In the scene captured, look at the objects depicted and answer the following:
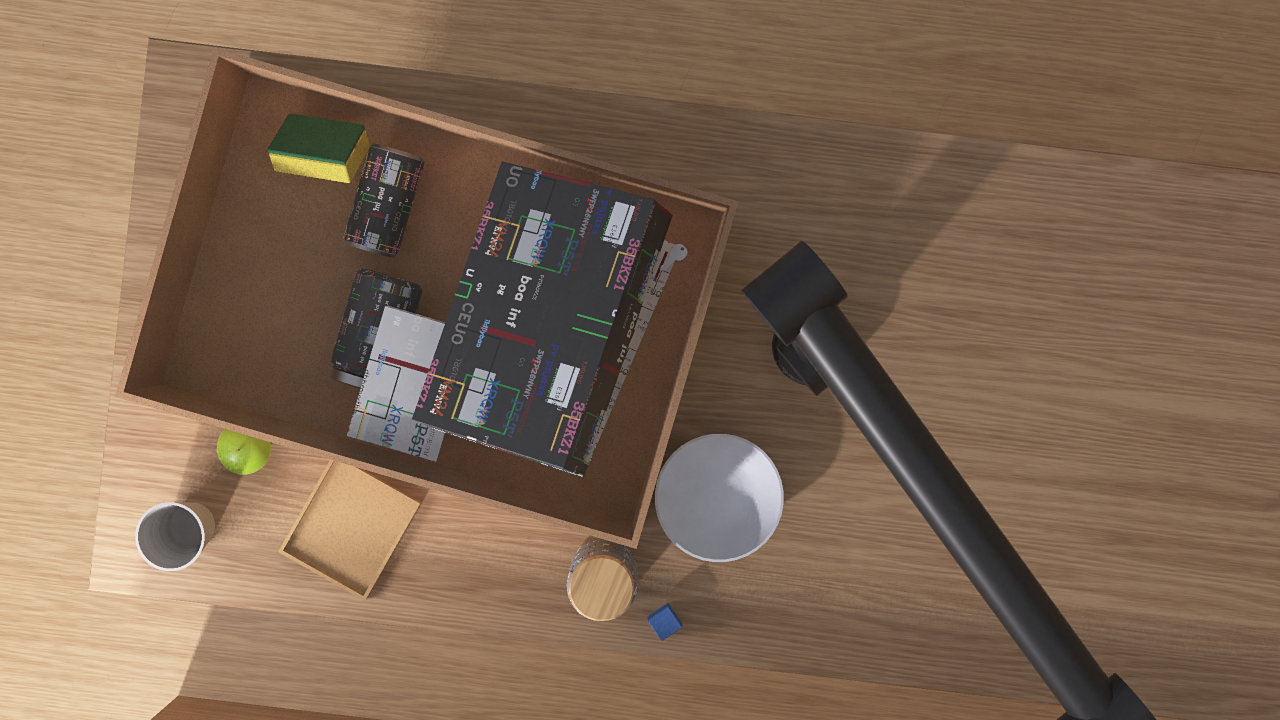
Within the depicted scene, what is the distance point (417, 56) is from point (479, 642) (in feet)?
2.917

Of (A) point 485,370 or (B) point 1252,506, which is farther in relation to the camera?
(B) point 1252,506

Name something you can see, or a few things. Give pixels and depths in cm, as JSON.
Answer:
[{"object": "jar", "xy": [602, 580], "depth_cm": 213.8}, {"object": "can", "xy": [383, 200], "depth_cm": 219.6}]

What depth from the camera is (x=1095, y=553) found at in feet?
7.478

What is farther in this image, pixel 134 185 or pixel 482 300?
pixel 134 185

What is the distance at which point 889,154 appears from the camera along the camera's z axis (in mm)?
2262

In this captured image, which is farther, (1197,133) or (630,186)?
(1197,133)

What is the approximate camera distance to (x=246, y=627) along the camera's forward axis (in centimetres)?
289.0

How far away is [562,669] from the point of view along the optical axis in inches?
113.85

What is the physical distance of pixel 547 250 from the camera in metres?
2.055

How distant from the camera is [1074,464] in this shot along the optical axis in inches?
89.59

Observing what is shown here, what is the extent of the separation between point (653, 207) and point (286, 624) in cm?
117.0

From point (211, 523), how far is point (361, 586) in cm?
19.2

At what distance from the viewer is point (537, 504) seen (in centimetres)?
218.0

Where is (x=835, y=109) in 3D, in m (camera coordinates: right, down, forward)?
(0.294, -0.376, 2.861)

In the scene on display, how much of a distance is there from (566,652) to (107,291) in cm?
88.2

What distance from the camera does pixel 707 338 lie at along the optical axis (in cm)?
227.0

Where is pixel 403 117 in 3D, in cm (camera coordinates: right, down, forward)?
(-27.8, -28.5, 224.0)
